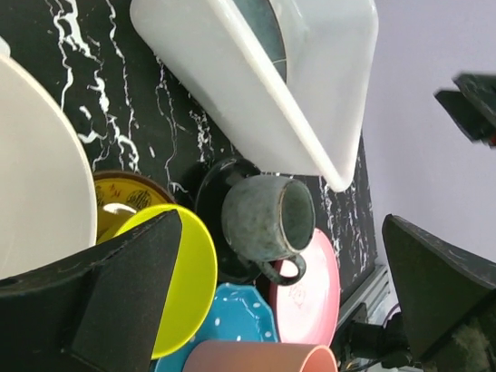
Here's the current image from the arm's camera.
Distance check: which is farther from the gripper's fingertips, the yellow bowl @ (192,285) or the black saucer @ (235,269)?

black saucer

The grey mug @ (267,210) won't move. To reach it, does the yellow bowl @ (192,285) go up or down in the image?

up

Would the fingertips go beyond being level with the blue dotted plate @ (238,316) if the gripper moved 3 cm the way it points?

No

